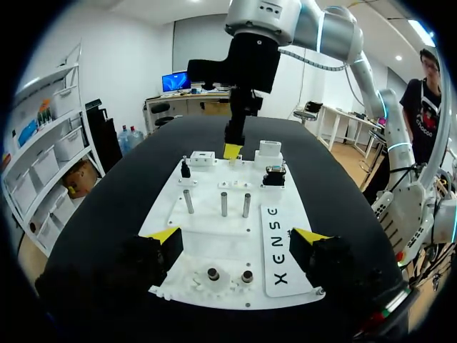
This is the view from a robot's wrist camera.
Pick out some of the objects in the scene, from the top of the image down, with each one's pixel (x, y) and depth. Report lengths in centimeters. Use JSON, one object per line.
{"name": "computer monitor", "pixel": [175, 81], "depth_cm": 243.2}
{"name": "water bottle", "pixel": [136, 137], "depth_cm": 161.9}
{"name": "water bottle", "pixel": [123, 137], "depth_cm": 153.5}
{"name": "white plastic block", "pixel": [267, 148], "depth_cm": 30.6}
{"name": "white plastic block", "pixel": [197, 158], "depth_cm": 32.0}
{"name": "white plastic block", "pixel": [260, 161], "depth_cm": 31.7}
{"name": "silver metal peg", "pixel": [186, 193], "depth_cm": 19.3}
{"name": "silver metal peg", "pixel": [247, 200], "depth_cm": 19.3}
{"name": "white XENSE plate", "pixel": [235, 229], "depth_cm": 19.4}

